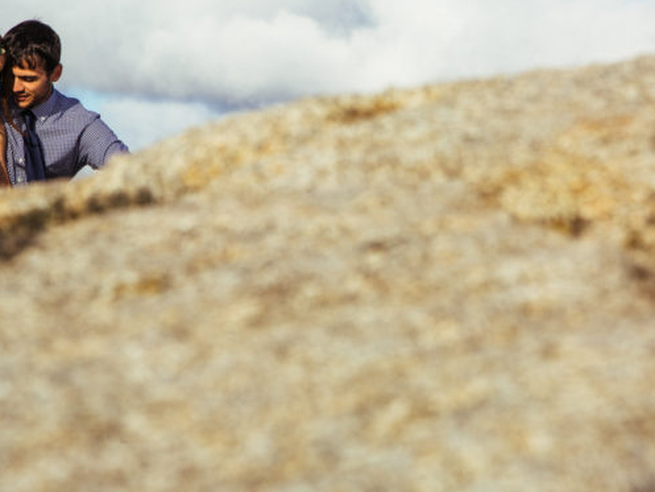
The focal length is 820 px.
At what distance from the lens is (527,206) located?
7.13m

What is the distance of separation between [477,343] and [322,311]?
1151mm

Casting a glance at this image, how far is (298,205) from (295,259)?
33.7 inches

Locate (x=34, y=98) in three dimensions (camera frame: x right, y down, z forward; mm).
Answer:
(-6382, -3221, 17867)

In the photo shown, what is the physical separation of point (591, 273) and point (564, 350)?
106 centimetres

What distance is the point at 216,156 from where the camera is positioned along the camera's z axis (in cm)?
852

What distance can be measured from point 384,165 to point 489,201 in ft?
3.63

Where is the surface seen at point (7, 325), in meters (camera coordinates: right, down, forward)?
(-2.38, 0.59, 6.12)

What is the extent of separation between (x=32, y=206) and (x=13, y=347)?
2690mm

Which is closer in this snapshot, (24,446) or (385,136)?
(24,446)

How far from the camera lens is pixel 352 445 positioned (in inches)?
193

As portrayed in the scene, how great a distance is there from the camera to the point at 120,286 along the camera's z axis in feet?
21.3

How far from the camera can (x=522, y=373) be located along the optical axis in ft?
17.4

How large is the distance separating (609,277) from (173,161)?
14.9 feet

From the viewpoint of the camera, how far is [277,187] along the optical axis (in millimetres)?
7700

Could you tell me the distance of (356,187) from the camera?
7.46 meters

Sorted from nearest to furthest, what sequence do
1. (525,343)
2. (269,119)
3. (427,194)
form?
(525,343), (427,194), (269,119)

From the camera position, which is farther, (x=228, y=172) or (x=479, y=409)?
(x=228, y=172)

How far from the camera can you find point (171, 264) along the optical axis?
6701 millimetres

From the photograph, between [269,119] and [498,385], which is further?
[269,119]

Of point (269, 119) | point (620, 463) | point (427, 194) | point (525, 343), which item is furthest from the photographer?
point (269, 119)

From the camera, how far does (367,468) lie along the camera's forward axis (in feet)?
15.5

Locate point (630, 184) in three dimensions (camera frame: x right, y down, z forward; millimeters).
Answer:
(2657, -543, 7183)
